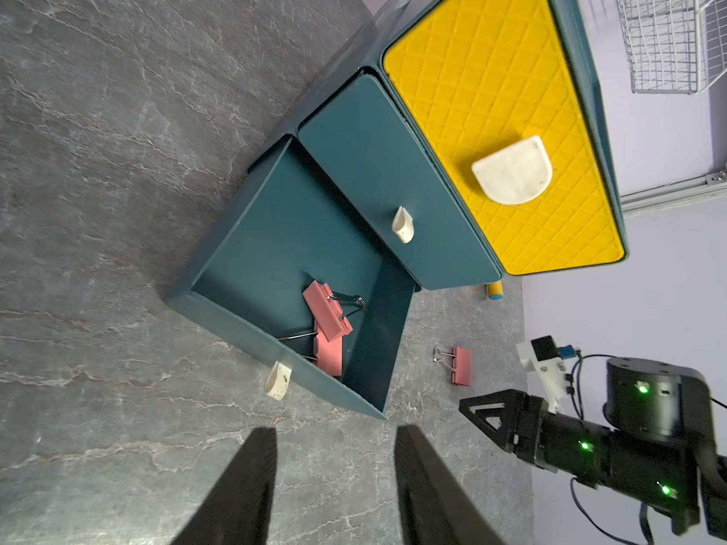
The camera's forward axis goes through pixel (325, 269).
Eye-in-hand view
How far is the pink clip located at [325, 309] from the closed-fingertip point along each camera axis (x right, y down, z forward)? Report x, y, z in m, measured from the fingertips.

(-0.005, -0.016, 0.185)

